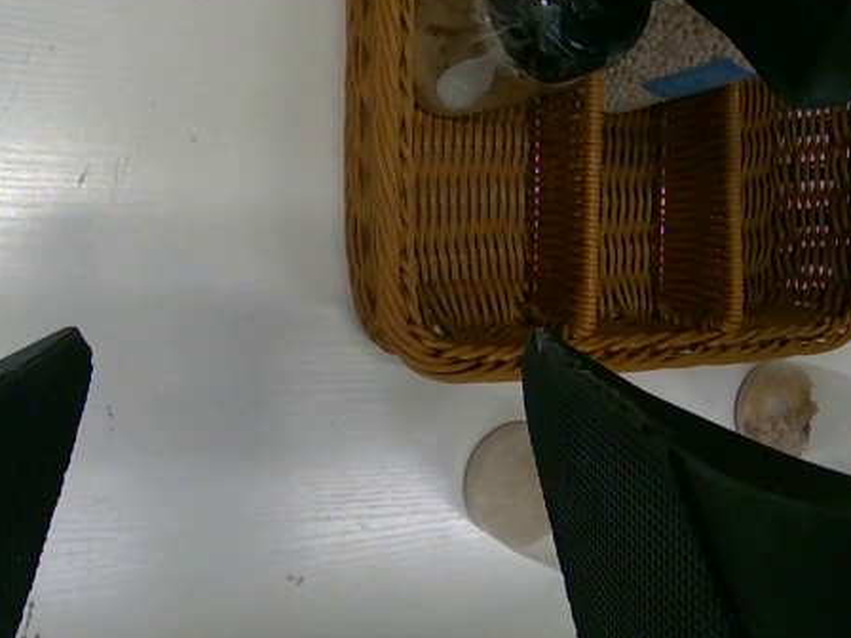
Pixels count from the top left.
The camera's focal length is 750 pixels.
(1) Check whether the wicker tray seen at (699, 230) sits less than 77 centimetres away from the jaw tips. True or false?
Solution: True
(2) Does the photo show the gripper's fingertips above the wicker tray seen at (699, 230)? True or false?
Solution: False
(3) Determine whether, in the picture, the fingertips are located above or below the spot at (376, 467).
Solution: Above
